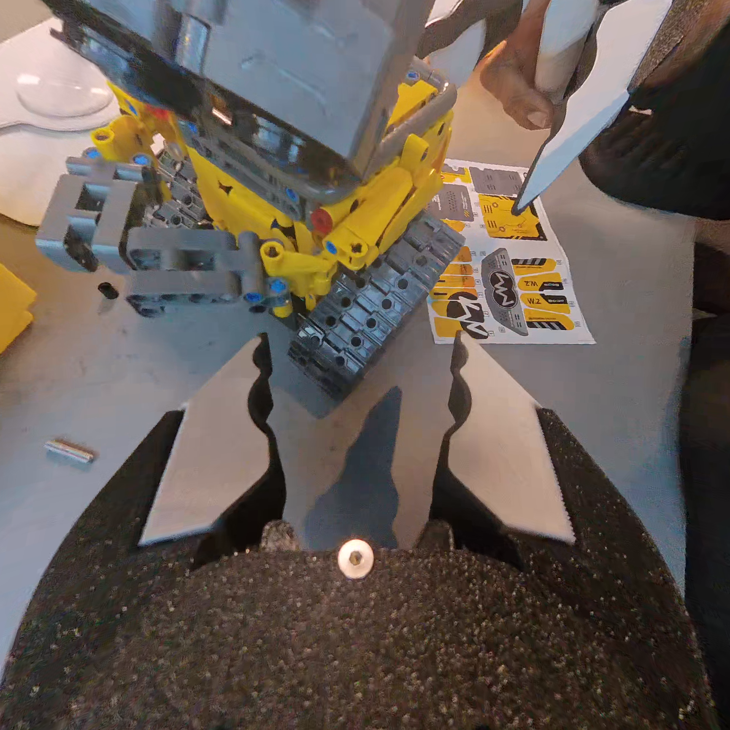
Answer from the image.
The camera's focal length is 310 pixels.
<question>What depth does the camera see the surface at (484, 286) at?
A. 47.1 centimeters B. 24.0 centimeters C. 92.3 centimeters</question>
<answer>B</answer>
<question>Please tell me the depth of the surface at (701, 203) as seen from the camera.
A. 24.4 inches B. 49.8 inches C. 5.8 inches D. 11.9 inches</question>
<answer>D</answer>
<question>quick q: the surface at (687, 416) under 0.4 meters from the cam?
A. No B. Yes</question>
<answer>B</answer>
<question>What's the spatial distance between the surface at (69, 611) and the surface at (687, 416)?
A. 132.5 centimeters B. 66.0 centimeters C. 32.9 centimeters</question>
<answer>C</answer>
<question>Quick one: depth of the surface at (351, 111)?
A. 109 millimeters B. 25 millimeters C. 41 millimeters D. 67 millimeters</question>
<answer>D</answer>
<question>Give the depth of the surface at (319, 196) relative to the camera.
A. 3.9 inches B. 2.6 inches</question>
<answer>A</answer>
